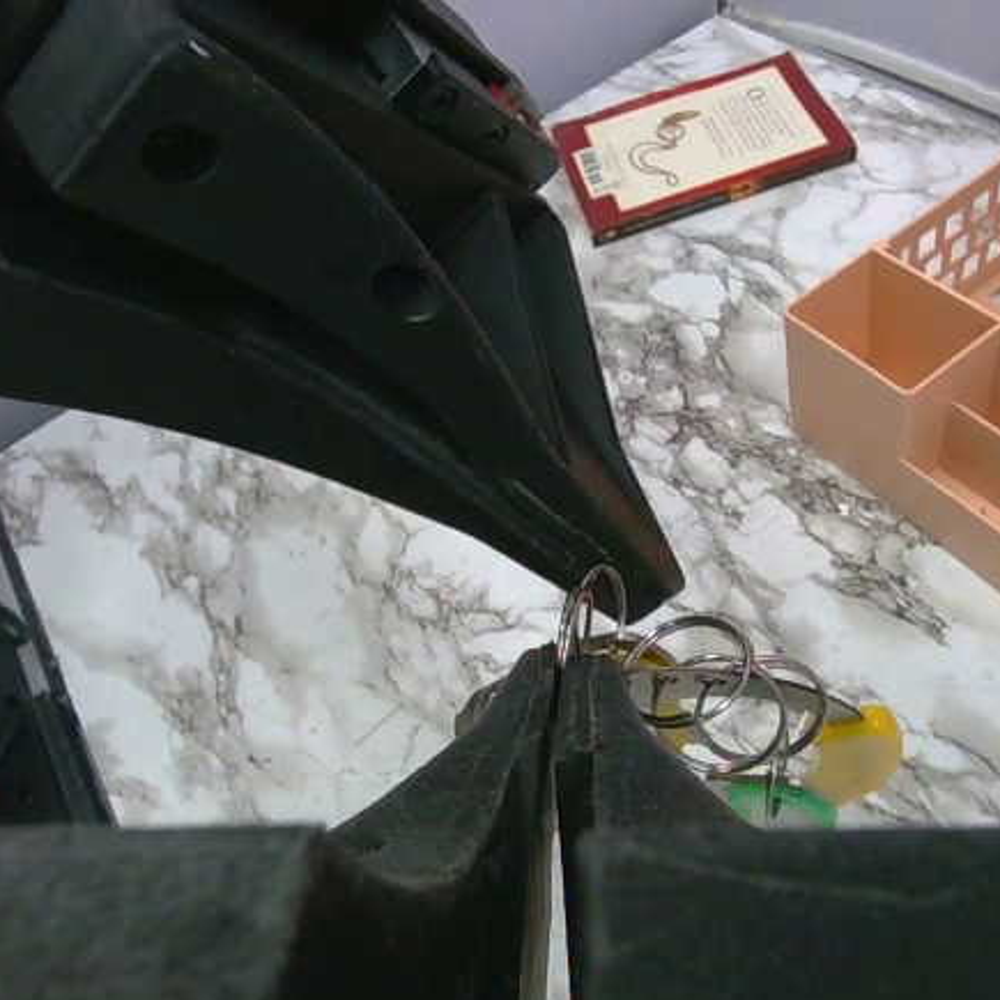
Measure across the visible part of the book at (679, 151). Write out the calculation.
Physical size ~ 19.5 cm
Edges: (574, 185), (828, 104)
Apparent size = sqrt((828 - 574)**2 + (185 - 104)**2) = 267 px
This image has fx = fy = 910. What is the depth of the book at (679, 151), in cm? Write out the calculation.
Depth = focal length * physical size / apparent size = 910 * 19.5 / 267 = 66.5 cm
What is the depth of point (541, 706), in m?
0.12
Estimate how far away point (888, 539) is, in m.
0.47
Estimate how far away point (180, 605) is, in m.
0.54
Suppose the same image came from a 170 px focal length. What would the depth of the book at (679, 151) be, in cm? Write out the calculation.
Depth = focal length * physical size / apparent size = 170 * 19.5 / 267 = 12.4 cm
